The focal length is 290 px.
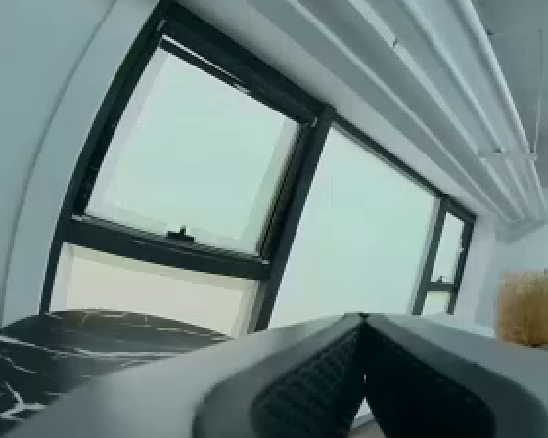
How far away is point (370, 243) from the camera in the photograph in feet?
6.549

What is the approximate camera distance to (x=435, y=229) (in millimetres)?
2497

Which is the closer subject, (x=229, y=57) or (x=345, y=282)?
(x=229, y=57)

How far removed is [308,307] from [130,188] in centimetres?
113.4

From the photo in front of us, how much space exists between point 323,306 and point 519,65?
3041mm

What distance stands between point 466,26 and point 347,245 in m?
1.413

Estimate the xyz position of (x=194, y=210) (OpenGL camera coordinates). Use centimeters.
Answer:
(-34.5, 3.5, -133.1)

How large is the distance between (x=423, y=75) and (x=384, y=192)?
984 mm

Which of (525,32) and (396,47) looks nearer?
(396,47)

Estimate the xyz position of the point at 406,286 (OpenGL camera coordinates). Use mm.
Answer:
(1104, -616, -2372)

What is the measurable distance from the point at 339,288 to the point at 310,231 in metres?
0.482

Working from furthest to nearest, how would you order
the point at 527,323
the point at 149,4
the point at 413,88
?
1. the point at 413,88
2. the point at 149,4
3. the point at 527,323

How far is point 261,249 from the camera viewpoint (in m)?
1.493

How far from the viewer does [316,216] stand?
1.668 meters

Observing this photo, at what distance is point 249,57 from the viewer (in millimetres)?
1212

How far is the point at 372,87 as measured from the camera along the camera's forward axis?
4.215 ft

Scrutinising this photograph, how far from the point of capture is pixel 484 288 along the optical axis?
2846 mm

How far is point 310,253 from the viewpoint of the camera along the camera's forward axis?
1680mm

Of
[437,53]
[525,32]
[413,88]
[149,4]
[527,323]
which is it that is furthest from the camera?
[525,32]

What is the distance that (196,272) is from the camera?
1.350 meters

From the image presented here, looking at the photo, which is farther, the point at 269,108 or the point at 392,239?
the point at 392,239

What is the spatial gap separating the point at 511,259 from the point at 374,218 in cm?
282.4

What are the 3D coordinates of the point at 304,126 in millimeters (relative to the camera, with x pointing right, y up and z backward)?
(144, 480, -1481)
